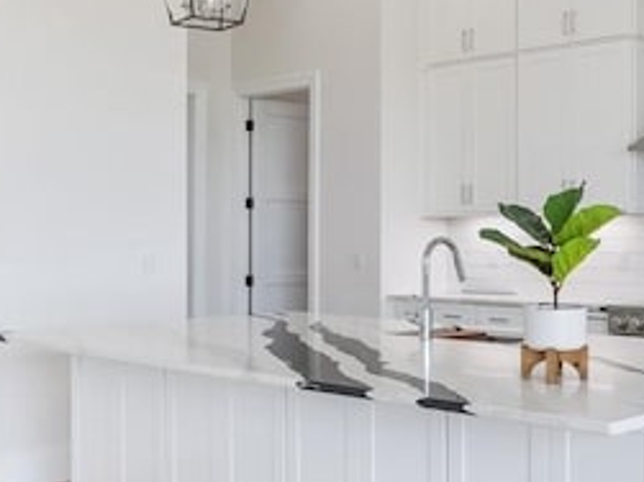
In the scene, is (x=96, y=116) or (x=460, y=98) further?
(x=460, y=98)

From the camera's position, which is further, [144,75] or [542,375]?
[144,75]

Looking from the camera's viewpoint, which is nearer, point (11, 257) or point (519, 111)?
point (11, 257)

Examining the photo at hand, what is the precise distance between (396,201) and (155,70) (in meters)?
1.81

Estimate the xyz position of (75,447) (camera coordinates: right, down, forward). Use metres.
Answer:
(-1.00, 0.86, 4.50)

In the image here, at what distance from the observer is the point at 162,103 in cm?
576

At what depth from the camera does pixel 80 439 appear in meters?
4.46

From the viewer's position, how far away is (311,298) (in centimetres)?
713

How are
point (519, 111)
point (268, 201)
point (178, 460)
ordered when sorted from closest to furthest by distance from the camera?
point (178, 460), point (519, 111), point (268, 201)

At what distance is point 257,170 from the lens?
317 inches

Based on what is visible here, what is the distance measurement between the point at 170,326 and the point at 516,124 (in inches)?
109

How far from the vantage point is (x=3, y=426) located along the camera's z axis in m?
5.23

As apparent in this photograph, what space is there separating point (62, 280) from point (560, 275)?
327 centimetres

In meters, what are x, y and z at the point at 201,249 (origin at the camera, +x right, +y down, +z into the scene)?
(-0.87, 0.07, 7.91)

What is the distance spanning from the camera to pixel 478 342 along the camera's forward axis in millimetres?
3701

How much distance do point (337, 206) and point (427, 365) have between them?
13.3ft

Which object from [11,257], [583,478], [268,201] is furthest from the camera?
[268,201]

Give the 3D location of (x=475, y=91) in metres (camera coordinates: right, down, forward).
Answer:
(0.98, -0.96, 6.41)

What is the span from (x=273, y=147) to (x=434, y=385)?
18.7 ft

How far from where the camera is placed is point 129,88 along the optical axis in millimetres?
5626

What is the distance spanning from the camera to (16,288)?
5224 millimetres

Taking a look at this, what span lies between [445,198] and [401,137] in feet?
1.65

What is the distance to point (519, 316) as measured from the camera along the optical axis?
5.84 m
